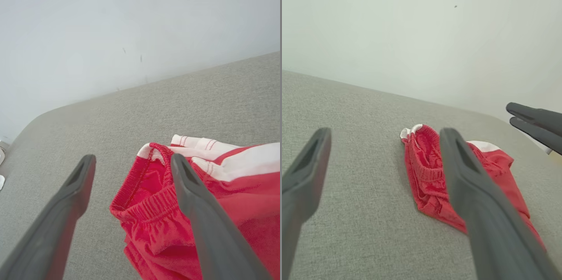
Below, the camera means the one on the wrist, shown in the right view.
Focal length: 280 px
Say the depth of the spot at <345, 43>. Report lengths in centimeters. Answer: It's about 54.5 centimeters away.
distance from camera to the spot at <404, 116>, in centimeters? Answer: Somewhere near 44.8 centimeters.
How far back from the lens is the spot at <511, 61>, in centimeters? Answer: I'd estimate 80.5 centimeters.
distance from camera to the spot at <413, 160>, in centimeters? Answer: It's about 31.9 centimeters away.
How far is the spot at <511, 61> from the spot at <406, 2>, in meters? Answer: Roughly 0.386 meters in a straight line.
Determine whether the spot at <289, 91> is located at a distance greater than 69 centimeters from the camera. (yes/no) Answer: no
